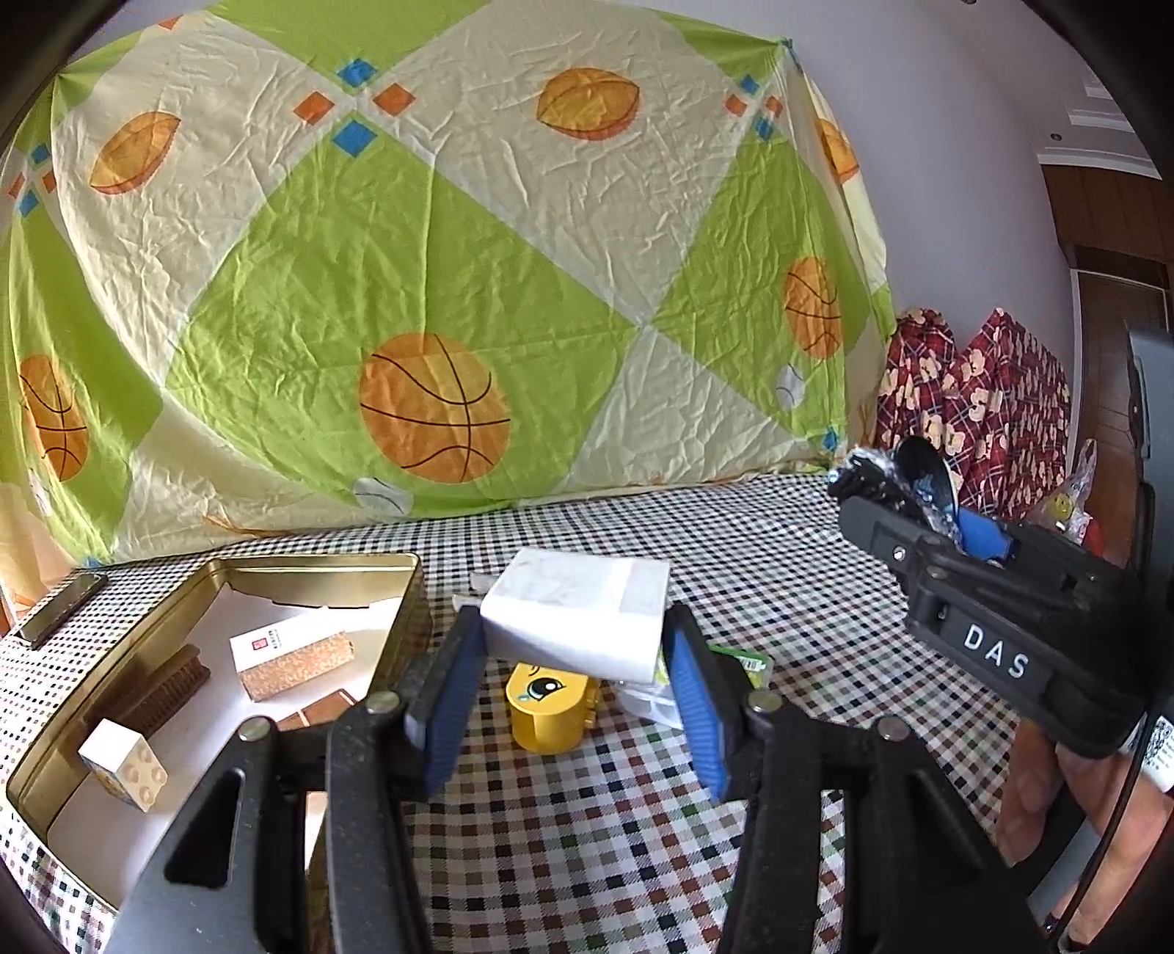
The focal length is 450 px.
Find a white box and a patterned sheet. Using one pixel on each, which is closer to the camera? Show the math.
White box: at (585, 614), depth ≈ 10.9 cm
Patterned sheet: at (601, 846), depth ≈ 14.6 cm
Comparison: 10.9 < 14.6
Closer: white box
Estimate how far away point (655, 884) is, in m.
0.13
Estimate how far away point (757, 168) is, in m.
0.47
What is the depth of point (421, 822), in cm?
15.1
